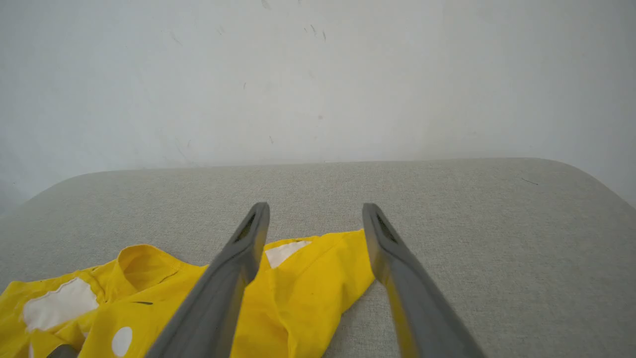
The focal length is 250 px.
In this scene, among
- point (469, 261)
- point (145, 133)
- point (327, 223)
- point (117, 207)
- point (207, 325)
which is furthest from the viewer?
point (145, 133)

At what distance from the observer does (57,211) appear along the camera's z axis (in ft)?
1.358

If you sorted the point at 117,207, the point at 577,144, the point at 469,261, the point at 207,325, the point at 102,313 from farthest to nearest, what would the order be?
the point at 577,144, the point at 117,207, the point at 469,261, the point at 102,313, the point at 207,325

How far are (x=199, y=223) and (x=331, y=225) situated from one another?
0.578ft

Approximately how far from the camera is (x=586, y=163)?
0.499m

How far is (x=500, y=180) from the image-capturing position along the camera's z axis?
34.9 centimetres

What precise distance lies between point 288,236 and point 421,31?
406 mm

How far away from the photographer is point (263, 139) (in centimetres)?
59.4

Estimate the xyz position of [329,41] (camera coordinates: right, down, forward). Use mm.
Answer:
(25, -252, 446)

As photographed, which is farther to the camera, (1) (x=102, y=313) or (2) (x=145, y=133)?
(2) (x=145, y=133)

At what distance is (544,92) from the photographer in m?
0.435

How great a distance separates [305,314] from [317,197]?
6.95 inches

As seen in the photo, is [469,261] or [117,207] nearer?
[469,261]

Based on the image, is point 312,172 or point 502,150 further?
point 502,150

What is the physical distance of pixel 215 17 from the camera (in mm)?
453

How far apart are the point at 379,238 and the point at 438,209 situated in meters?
0.252

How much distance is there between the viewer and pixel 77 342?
18.2 centimetres

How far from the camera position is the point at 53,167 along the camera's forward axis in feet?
2.600

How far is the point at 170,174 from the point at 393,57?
48.6 centimetres

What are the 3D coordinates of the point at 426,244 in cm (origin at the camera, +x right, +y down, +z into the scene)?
(11.7, 7.0, 25.7)

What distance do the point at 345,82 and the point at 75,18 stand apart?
59.3 cm

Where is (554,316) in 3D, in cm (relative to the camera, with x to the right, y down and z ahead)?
(19.2, 11.2, 18.6)

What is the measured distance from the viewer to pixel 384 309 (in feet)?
0.677
